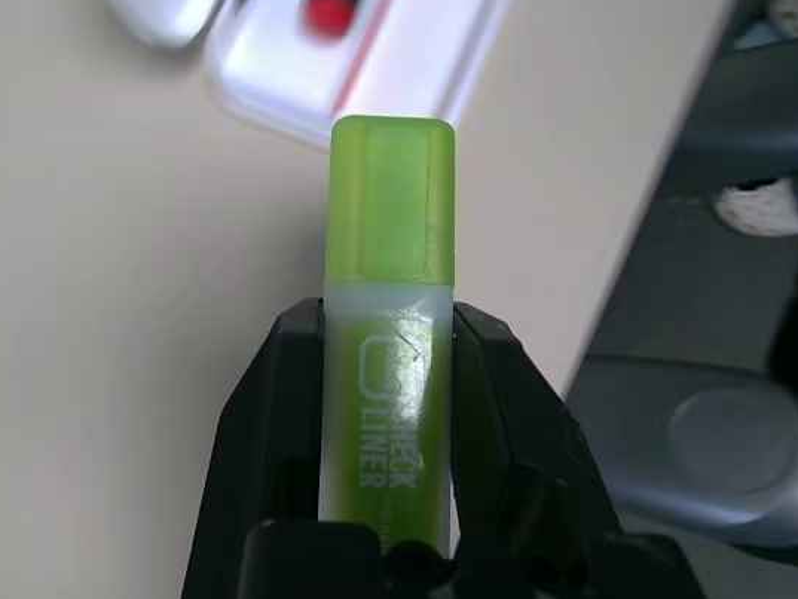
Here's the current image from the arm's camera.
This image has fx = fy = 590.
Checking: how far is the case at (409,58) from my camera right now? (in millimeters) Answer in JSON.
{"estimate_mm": 208}
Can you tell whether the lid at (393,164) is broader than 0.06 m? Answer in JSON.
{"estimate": false}
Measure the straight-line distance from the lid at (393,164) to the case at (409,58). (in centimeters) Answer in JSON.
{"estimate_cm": 12.0}
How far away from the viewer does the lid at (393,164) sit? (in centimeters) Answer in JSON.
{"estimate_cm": 10.6}
